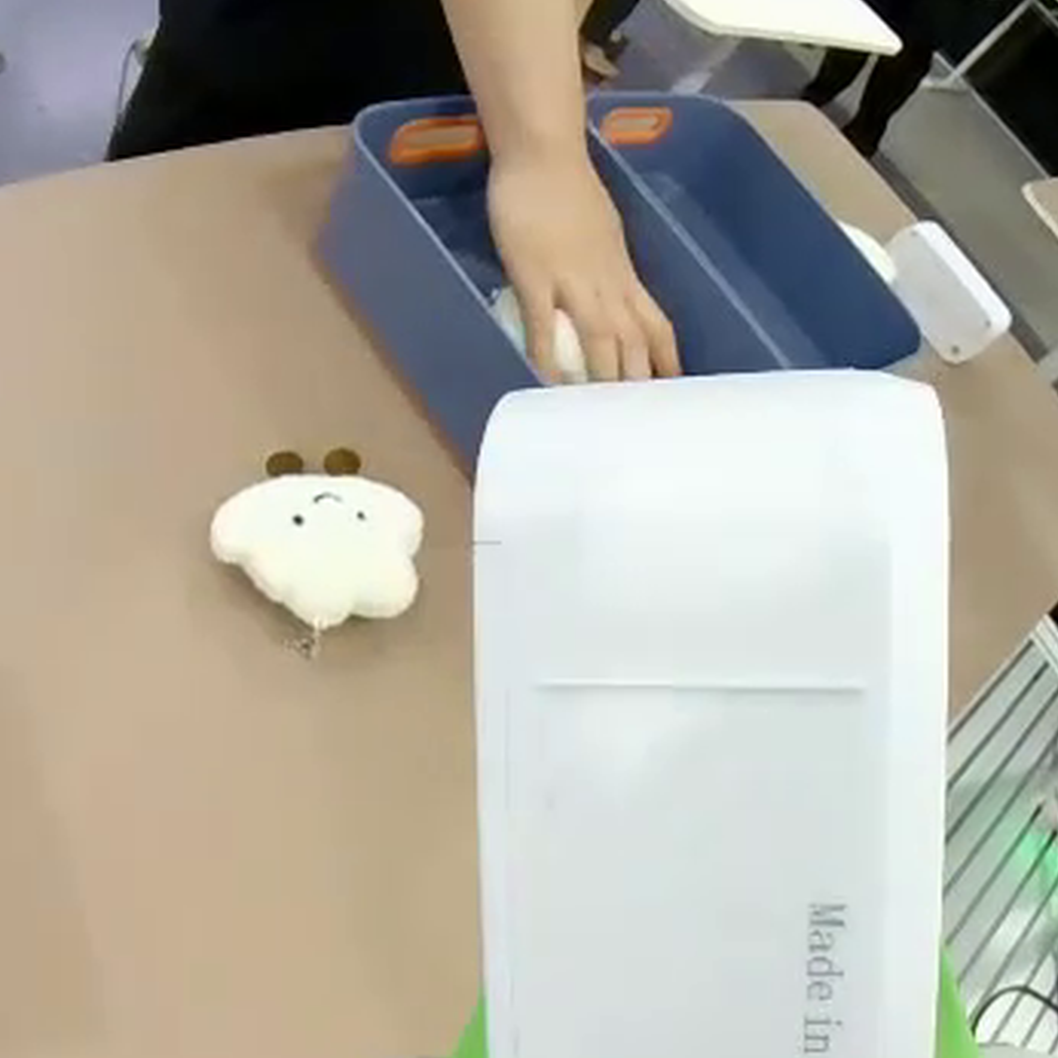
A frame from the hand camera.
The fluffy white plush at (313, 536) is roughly 3.7 inches across.
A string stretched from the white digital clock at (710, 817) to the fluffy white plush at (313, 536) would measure 17.0 inches.
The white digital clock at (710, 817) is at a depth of 4.0 inches.
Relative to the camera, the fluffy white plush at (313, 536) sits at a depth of 19.3 inches.
